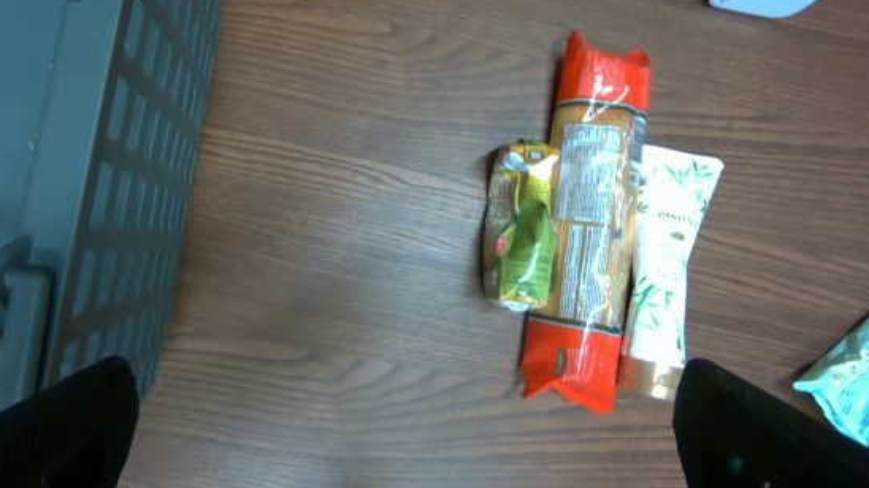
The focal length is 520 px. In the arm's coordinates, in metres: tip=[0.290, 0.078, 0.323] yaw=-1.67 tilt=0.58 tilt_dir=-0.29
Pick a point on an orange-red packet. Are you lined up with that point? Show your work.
Orange-red packet: at (598, 124)
Spot straight below the gripper: (346, 288)
Gap right in the image ≈ 0.201 m
Gap up in the image ≈ 0.136 m
Image right, in the arm's axes = (cos(yaw), sin(yaw)) = (cos(-1.67), sin(-1.67)) = (-0.099, -0.995)
Image up, in the arm's axes = (-sin(yaw), cos(yaw)) = (0.995, -0.099)
Move = gap right × image right + gap up × image up = 0.201 × (-0.099, -0.995) + 0.136 × (0.995, -0.099) = (0.115, -0.213) m
New position = tip + move = (0.290, 0.078) + (0.115, -0.213) = (0.405, -0.135) m
Length of the move = √(0.115² + (-0.213)²) = 0.242 m
Lined up (within 0.02 m)? 0.242 ≥ 0.02, so no
